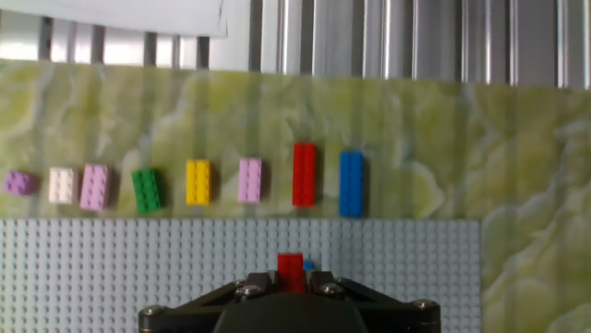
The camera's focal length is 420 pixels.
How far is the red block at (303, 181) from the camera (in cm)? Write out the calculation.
Physical size ≈ 4.5 cm
Opposite edges: (303, 206), (304, 143)
Apparent size = sqrt((304 - 303)^2 + (206 - 143)^2) = 63 px
Distance from the camera = focal length * physical size / apparent size = 420 * 4.5 / 63 = 30.0 cm
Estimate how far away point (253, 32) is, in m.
0.316
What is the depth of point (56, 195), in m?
0.293
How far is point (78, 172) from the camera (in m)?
0.305
